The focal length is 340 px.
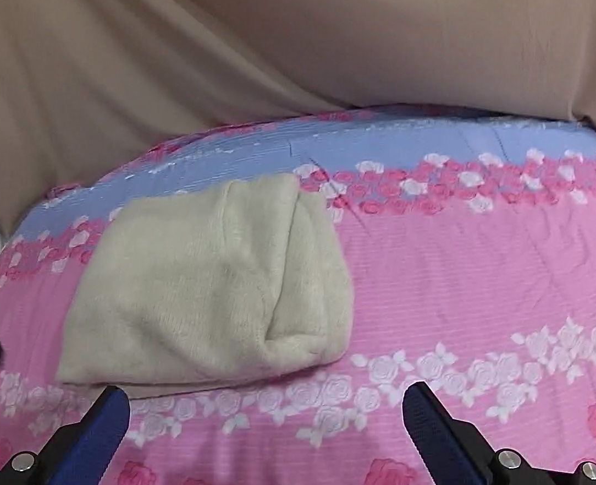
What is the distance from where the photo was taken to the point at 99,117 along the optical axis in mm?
600

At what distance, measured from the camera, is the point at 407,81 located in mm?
550

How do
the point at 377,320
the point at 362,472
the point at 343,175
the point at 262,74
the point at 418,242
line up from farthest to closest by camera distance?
the point at 262,74 → the point at 343,175 → the point at 418,242 → the point at 377,320 → the point at 362,472

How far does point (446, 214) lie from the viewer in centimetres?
38.7

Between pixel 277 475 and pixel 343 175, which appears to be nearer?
pixel 277 475

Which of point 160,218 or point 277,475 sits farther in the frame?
point 160,218

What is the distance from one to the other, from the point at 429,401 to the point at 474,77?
0.61 m

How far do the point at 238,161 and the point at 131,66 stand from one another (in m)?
0.31

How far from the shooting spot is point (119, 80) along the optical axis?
56.0 centimetres

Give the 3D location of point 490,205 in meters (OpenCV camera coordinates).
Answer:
(0.248, -0.056, 0.389)

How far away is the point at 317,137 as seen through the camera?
56.7 centimetres

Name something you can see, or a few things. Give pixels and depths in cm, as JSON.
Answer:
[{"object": "rose-print bed sheet", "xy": [512, 299], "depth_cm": 28.4}, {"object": "cream cloth", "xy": [209, 282], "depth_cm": 25.9}]

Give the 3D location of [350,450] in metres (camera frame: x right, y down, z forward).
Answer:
(0.040, 0.145, 0.206)

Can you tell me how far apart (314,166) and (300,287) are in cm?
29.1

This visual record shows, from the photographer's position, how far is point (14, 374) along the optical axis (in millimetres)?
286

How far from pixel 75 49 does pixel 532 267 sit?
80.3 centimetres

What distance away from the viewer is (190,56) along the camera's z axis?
0.55m

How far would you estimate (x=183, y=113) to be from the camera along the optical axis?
0.66 m
